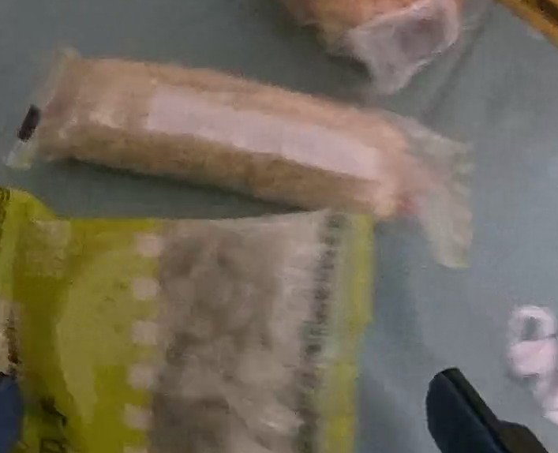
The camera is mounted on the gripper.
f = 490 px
How far off is the spot at [446, 25] from whoever took this picture? In millimeters, please. Number only.
135
Do you think the spot at [499, 125] or the spot at [223, 203] is closer to the camera?
spot at [223, 203]
Is the spot at [189, 78] further away from the camera than the spot at [101, 340]? Return a boolean.
true
what is distance of the spot at [430, 297] to the camera
In millimeters, please. Number only.
136
Say the depth of the spot at [131, 15]. In millimeters, please. Number only.
152
dist the spot at [499, 125] to the spot at [131, 15]? In millimeters, please. Number only.
136
